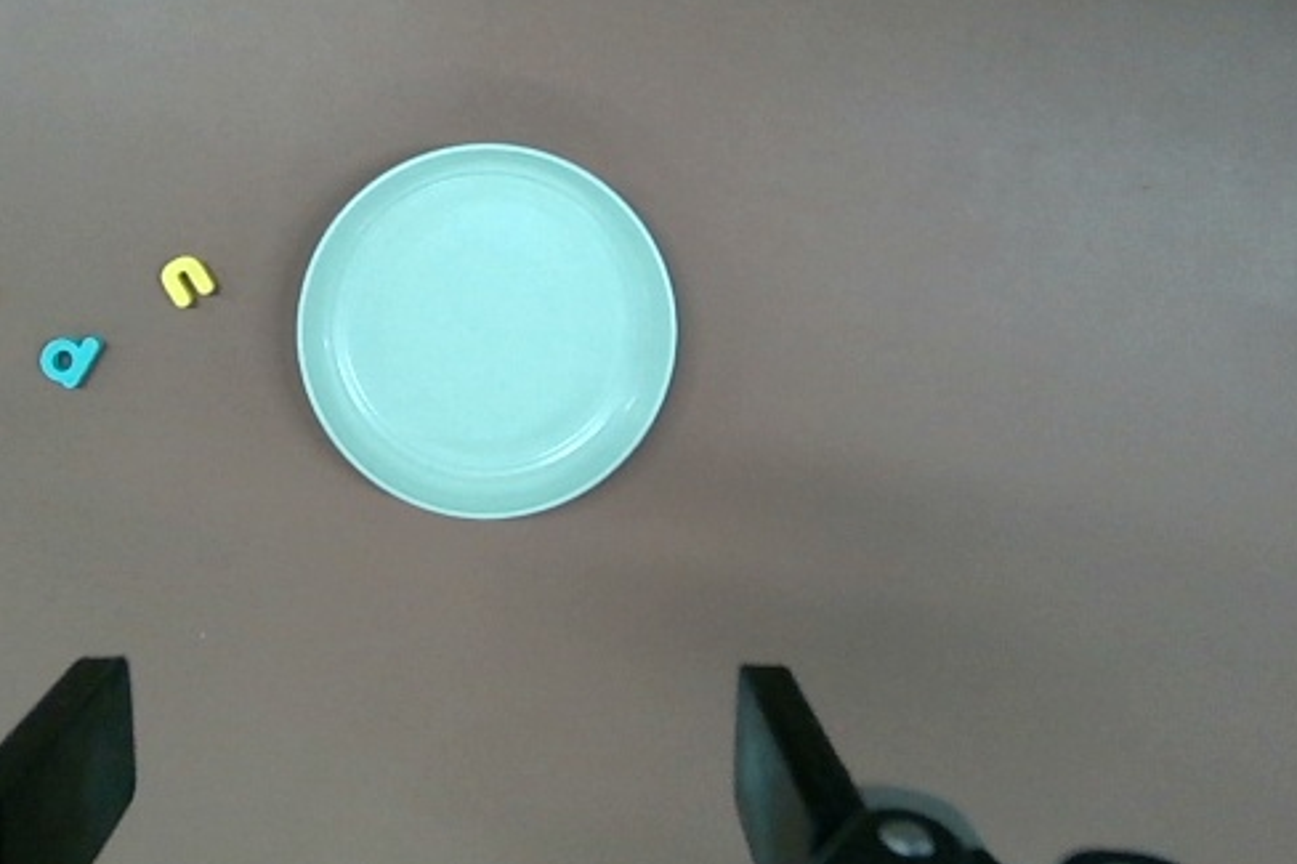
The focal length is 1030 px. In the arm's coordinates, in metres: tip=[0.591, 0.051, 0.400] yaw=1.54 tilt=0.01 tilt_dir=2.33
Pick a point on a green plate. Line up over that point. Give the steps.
Green plate: pixel (490, 330)
Going straight down, the gripper lands at: (477, 345)
Error right in the picture ≈ 0.008 m
Error up in the picture ≈ 0.007 m
Picture right, in the arm's axes = (cos(yaw), sin(yaw)) = (cos(1.54), sin(1.54)) = (0.031, 1.000)
Picture up, in the arm's axes = (-sin(yaw), cos(yaw)) = (-1.000, 0.031)
Move = error right · picture right + error up · picture up = 0.008 · (0.031, 1.000) + 0.007 · (-1.000, 0.031) = (-0.007, 0.008) m
Target = tip + move = (0.591, 0.051) + (-0.007, 0.008) = (0.584, 0.059) m
Distance to move = √((-0.007)² + 0.008²) = 0.011 m
Lined up before the move (within 0.02 m)? 0.011 < 0.02, so yes
